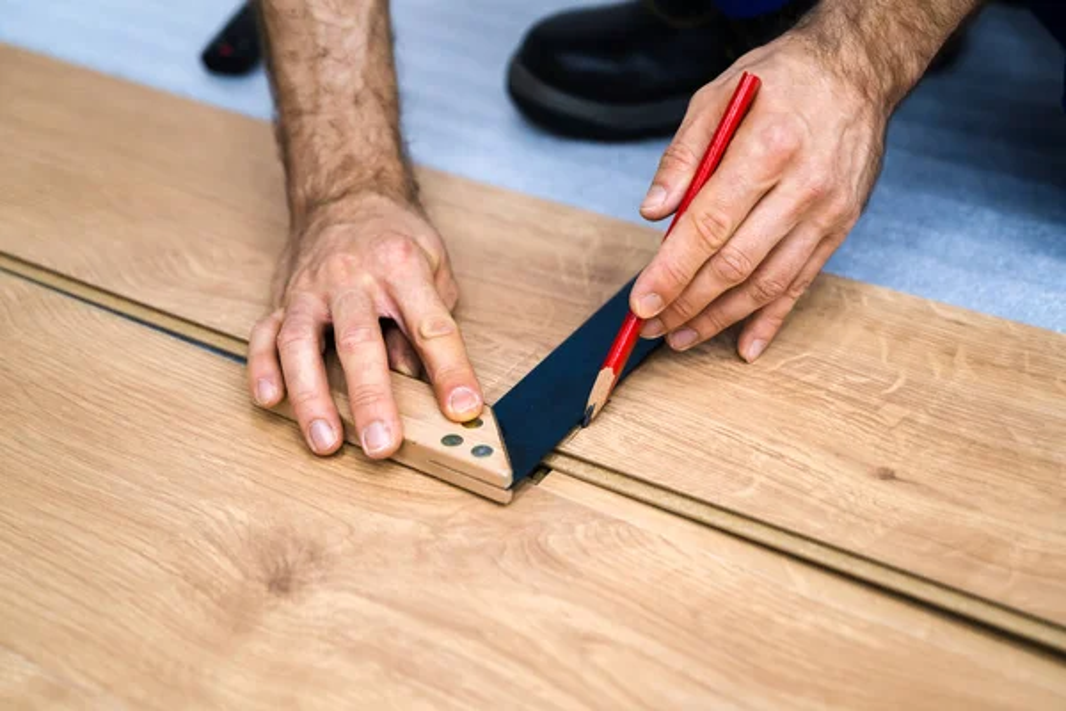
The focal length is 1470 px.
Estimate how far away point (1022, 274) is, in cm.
72.5
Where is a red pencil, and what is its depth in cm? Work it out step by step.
Location: (692, 192)
Edge pixels: (585, 423), (752, 75)
Size in pixels = √((752 - 585)² + (423 - 75)²) = 386 px
True size ≈ 14.8 cm
Distance from the camera = focal length · true size / size in pixels = 1470 · 14.8 / 386 = 56.4 cm
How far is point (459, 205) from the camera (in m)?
0.725
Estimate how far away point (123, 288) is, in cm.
65.4
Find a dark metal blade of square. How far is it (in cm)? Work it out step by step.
Location: (562, 388)
Edge pixels: (509, 455), (635, 278)
Size in pixels = √((635 - 509)² + (455 - 278)²) = 217 px
True size ≈ 8.6 cm
Distance from the camera = focal length · true size / size in pixels = 1470 · 8.6 / 217 = 58.3 cm
